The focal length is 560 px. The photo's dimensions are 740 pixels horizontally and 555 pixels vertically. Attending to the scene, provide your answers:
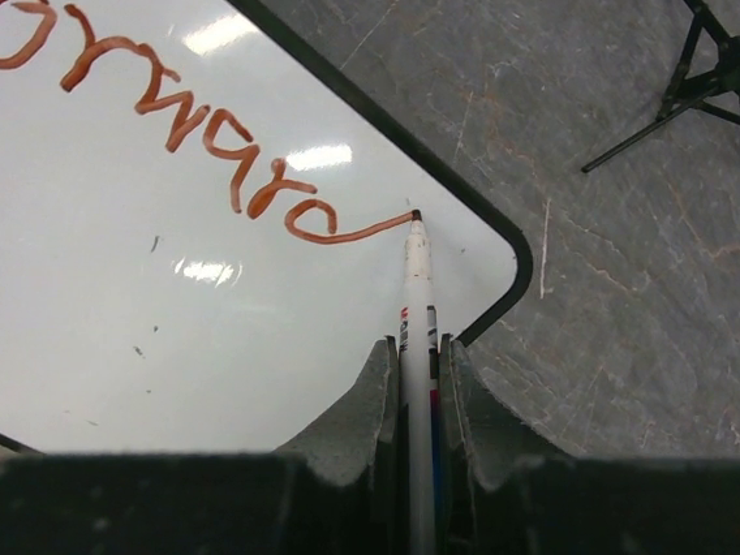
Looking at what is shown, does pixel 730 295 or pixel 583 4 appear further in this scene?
pixel 730 295

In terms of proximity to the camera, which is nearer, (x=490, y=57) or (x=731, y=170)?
(x=490, y=57)

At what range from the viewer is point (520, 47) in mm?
373

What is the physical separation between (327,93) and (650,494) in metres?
0.15

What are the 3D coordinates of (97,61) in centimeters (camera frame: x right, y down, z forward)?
(-7.5, -5.9, 16.4)

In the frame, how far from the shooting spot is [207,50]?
0.16 meters

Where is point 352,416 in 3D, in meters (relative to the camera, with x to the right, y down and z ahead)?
(-0.003, 0.023, 0.092)

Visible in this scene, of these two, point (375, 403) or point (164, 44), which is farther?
point (164, 44)

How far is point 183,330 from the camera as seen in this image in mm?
214

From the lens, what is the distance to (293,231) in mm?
188

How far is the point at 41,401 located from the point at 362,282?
144mm

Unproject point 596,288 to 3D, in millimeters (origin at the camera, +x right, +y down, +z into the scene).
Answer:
(164, 8, 394)

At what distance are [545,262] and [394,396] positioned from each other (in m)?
0.30

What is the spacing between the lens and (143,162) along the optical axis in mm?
179

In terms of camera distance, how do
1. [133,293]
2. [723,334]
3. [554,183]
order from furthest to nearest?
[723,334], [554,183], [133,293]

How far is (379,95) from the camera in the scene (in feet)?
1.11

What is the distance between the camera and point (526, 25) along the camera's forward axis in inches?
14.75

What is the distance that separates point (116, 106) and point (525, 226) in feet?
0.89

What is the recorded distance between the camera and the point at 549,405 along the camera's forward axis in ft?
1.25

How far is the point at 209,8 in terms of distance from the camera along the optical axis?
0.15 metres

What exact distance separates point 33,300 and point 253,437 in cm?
9.7

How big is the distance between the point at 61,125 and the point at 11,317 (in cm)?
8.2

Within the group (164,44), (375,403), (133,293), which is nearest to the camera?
(375,403)
